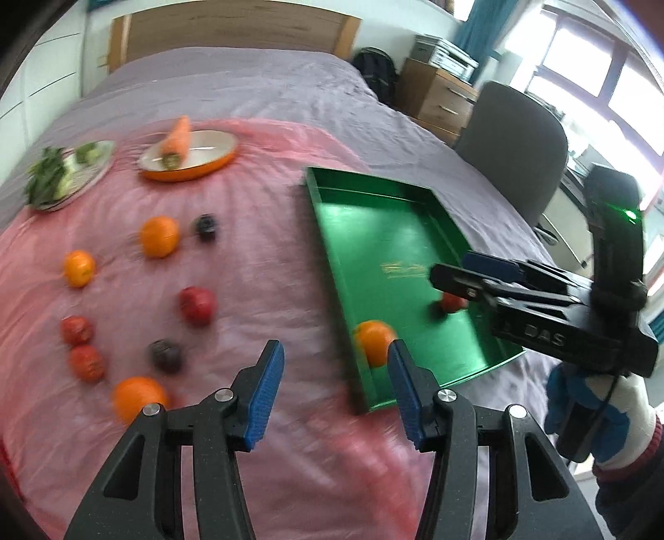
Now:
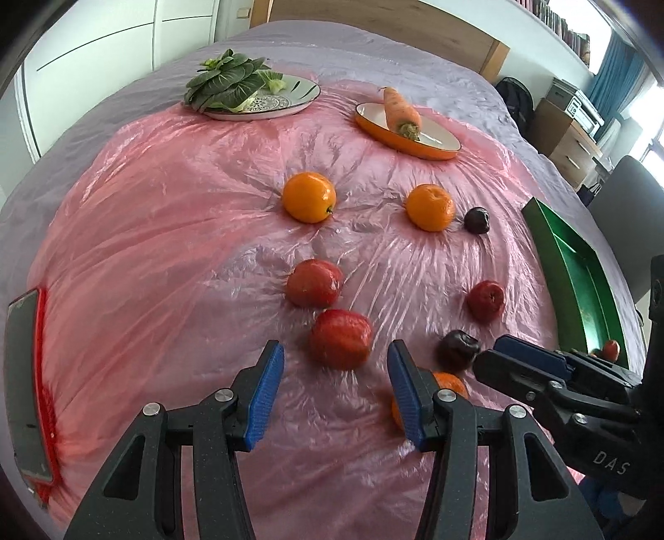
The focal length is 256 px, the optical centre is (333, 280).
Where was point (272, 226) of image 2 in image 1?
[59, 299]
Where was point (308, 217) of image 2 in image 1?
[78, 284]
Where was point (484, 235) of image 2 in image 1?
[218, 237]
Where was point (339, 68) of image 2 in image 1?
[158, 105]
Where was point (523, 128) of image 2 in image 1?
[385, 92]
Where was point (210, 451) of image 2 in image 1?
on the gripper
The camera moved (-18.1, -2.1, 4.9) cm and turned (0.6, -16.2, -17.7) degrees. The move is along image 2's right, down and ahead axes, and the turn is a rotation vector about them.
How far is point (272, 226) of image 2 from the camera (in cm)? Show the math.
Match in image 1: (59, 299)
Lens distortion: too large to triangulate
Depth ≈ 17.3 cm
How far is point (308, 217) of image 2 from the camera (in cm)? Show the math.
Match in image 1: (78, 284)
Lens distortion: too large to triangulate
Depth ≈ 18.2 cm
